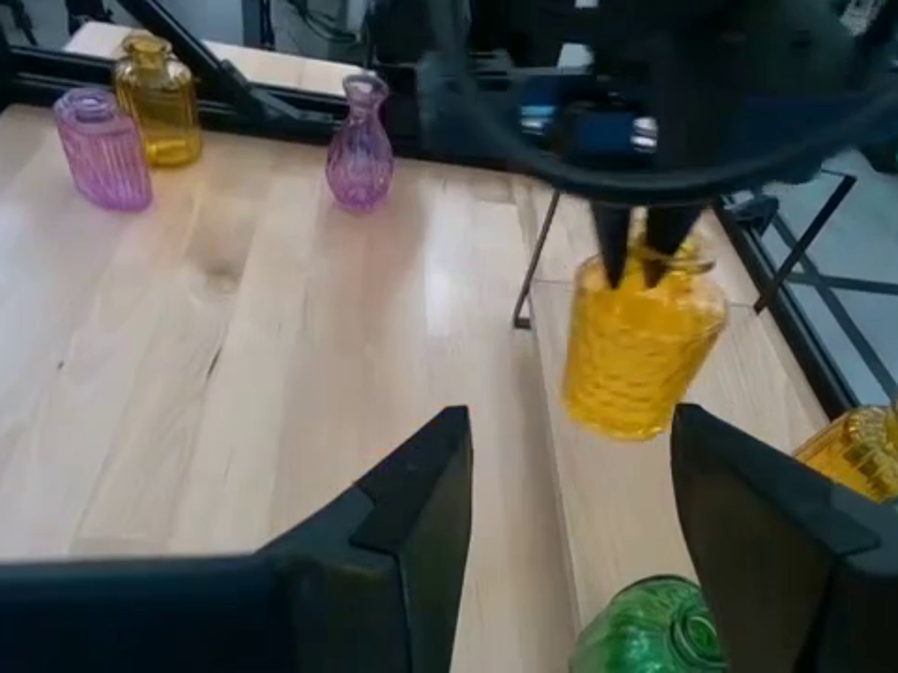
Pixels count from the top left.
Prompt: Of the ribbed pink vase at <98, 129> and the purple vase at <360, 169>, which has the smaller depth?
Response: the ribbed pink vase

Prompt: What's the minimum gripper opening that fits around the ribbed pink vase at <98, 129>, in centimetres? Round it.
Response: approximately 6 centimeters

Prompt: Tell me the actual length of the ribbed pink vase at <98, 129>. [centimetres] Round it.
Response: approximately 9 centimeters

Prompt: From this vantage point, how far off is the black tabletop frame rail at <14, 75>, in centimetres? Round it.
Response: approximately 55 centimeters

